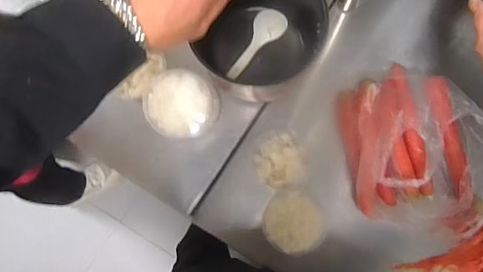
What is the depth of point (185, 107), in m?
0.681
